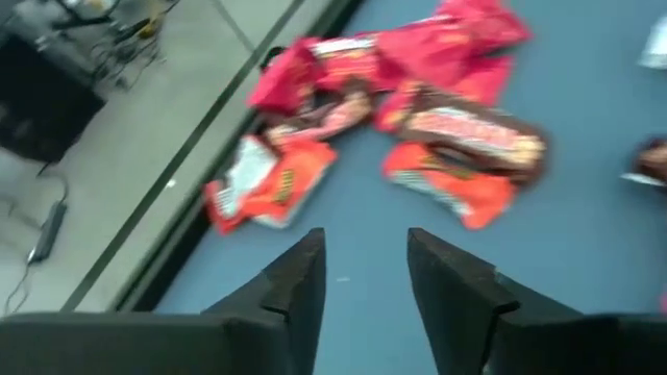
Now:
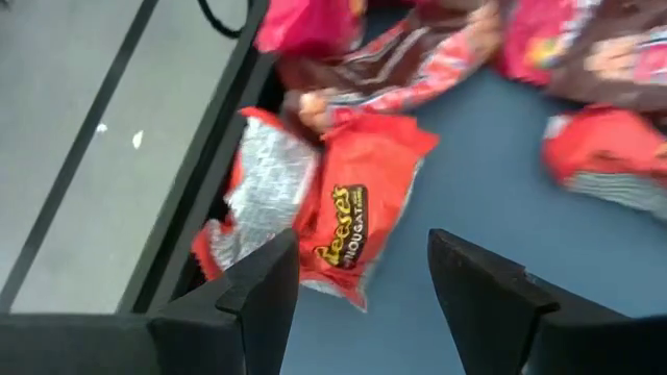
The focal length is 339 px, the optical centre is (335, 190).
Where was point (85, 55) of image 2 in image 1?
[167, 124]
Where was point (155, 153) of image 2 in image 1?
hidden
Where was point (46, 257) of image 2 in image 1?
[96, 286]
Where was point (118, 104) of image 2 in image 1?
[183, 163]
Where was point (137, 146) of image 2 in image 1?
hidden
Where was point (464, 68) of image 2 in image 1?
[347, 120]
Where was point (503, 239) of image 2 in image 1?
[363, 205]
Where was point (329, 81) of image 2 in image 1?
[284, 123]
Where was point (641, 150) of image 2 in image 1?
[417, 159]
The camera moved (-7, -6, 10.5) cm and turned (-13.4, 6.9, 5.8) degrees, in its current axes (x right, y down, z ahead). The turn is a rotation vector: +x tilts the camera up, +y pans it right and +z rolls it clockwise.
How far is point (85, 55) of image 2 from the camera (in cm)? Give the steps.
In image 1: (167, 124)
Lens distortion: small
With the camera's turn undone = (167, 124) rotated by (13.4, -6.9, -5.8) degrees = (86, 50)
Disparity in y = 50 - 55 = -5 px, too small to triangulate
Estimated depth: about 133.9 cm
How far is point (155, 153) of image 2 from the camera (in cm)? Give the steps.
In image 1: hidden, so can't triangulate
Estimated depth: about 118.6 cm
